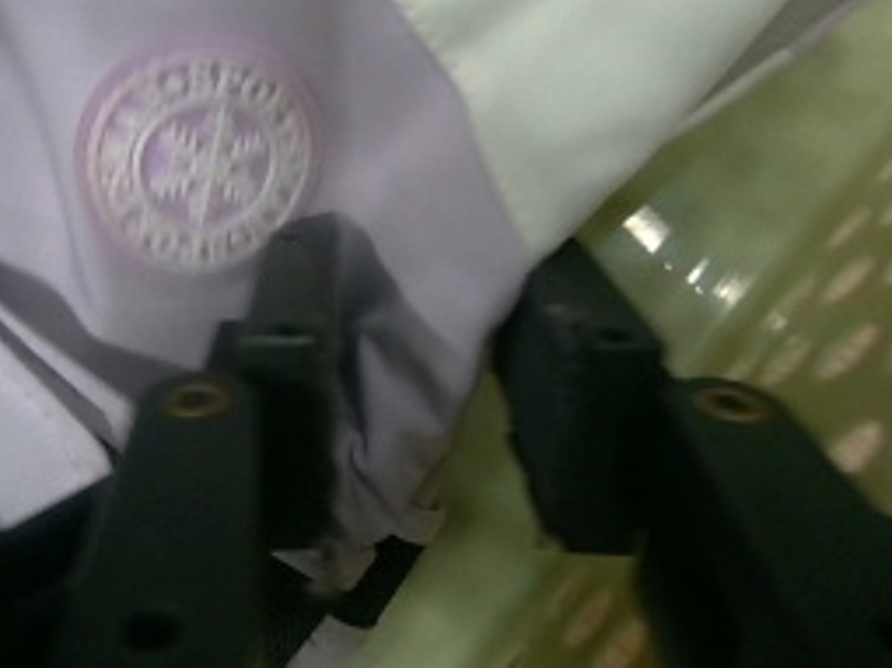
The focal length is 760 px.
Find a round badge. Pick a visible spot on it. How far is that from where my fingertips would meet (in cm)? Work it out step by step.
Where the fingertips would meet: pixel (401, 292), depth ≈ 11.2 cm
Round badge: pixel (197, 155), depth ≈ 8.5 cm
Ahead = object depth - fingertip depth = 8.5 - 11.2 = -2.7 cm
Right of the fingertips ≈ -2.5 cm
Down from the fingertips ≈ -1.7 cm
Total distance = √(ahead² + right² + down²) = √((-2.7)² + (-2.5)² + (-1.7)²) = 4.1 cm
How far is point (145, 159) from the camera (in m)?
0.085
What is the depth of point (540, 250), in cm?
8.5
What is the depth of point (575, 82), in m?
0.082
